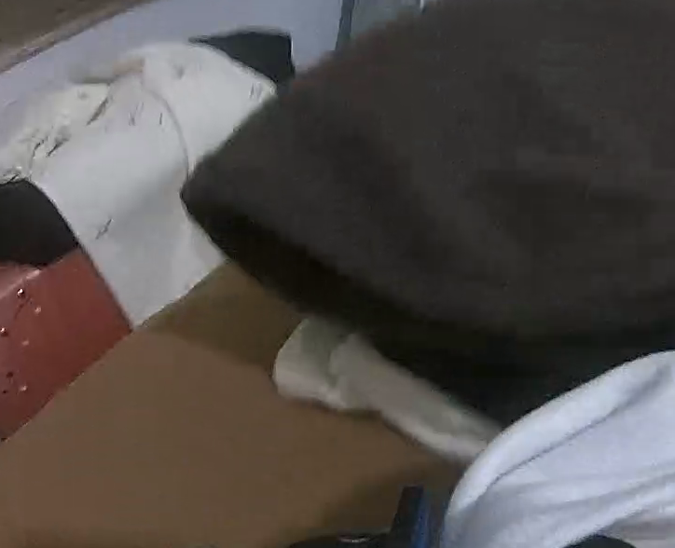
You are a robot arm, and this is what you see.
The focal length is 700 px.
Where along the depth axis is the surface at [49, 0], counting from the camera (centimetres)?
Looks like 73.6 centimetres.
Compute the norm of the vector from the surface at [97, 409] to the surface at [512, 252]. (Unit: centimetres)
My estimate is 30.4 centimetres.
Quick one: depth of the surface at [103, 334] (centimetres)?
I'd estimate 50.6 centimetres.
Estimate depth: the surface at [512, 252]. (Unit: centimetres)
24.1 centimetres, roughly.
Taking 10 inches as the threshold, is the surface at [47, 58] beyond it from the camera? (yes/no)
yes
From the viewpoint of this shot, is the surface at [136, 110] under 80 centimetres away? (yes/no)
yes
